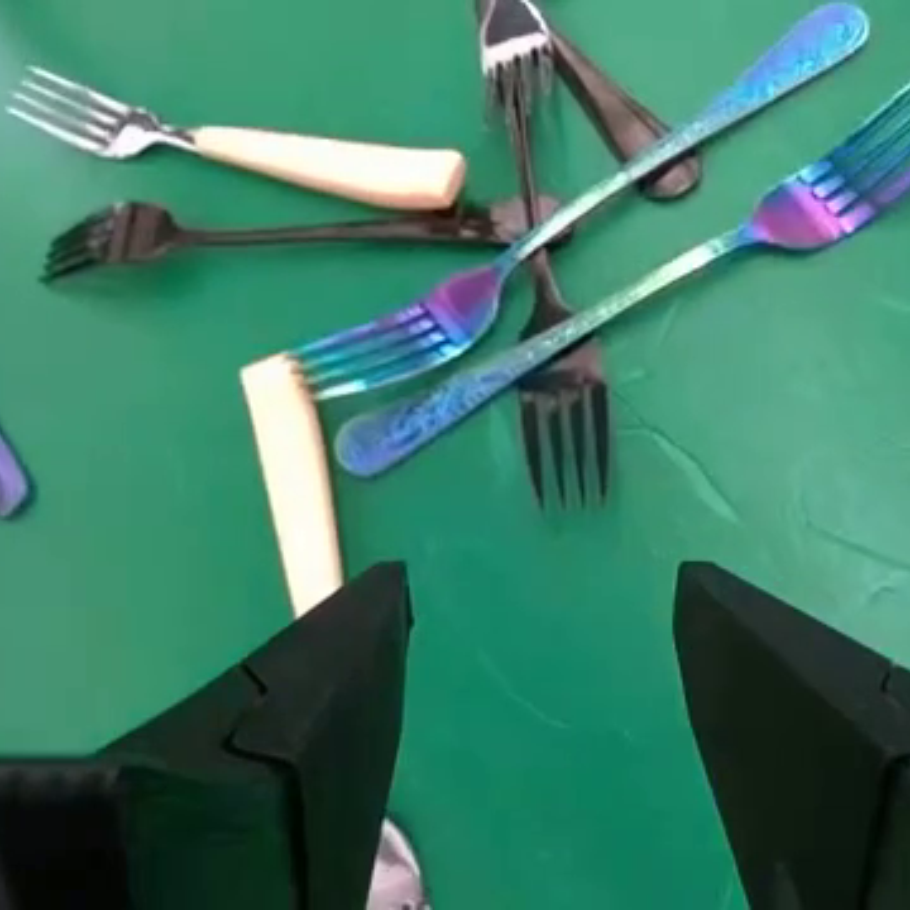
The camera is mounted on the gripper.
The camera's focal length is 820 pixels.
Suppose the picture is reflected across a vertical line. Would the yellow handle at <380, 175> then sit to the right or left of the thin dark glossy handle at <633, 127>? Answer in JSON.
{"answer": "right"}
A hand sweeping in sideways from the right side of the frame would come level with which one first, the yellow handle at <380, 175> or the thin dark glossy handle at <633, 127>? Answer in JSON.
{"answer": "the thin dark glossy handle"}
